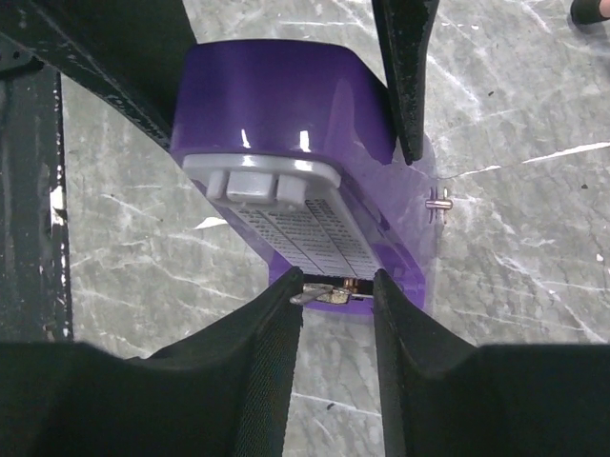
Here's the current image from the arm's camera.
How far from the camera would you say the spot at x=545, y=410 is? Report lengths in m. 0.029 m
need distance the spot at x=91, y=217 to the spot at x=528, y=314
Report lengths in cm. 31.5 cm
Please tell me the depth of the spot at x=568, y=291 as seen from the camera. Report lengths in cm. 23.5 cm
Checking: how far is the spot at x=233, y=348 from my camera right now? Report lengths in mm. 80 mm
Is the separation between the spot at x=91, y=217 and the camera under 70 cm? yep
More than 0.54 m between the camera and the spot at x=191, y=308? nope
